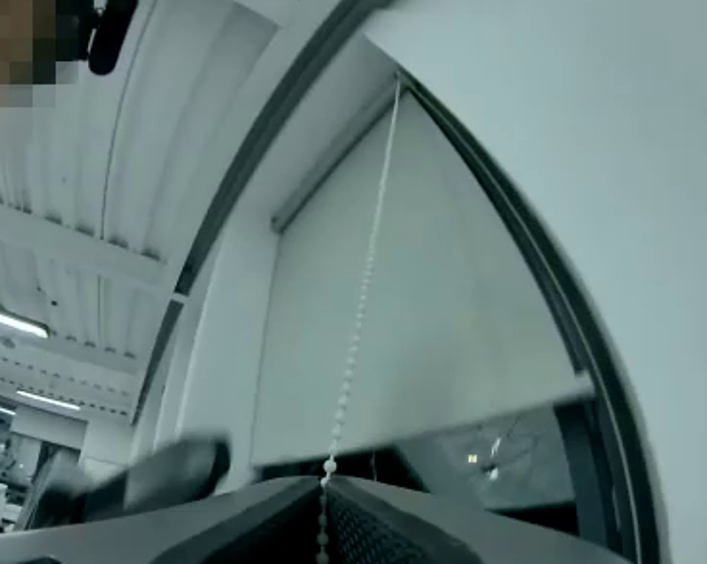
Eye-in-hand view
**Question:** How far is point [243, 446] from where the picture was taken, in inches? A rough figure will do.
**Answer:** Approximately 26 in.

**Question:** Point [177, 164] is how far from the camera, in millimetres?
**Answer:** About 1323 mm.

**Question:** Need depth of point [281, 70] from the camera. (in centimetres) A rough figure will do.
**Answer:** The depth is 92 cm.

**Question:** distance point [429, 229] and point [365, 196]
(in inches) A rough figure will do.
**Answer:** approx 12 in

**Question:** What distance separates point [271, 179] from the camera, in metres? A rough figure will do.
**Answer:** Close to 1.14 m.

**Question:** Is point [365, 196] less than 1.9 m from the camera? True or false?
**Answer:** True.

